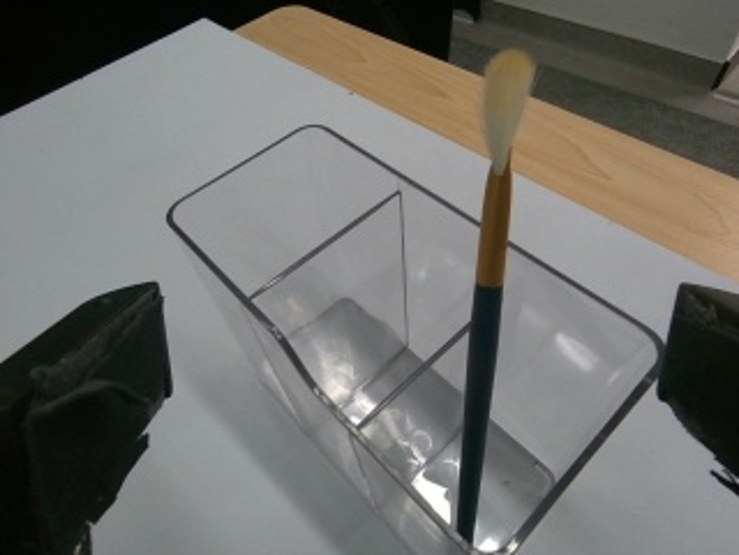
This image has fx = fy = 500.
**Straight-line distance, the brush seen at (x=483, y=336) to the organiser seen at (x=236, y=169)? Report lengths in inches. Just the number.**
3.7

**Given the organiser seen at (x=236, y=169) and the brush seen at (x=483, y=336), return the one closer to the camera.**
brush

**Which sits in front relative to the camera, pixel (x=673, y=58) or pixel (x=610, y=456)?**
pixel (x=610, y=456)

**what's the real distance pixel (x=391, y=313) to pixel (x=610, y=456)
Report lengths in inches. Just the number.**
4.0

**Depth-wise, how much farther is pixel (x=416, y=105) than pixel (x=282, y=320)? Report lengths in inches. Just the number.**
9.1

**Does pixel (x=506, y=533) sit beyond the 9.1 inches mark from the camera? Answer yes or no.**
no

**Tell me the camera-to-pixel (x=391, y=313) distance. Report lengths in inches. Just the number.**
8.0

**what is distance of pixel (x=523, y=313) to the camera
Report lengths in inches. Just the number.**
5.6

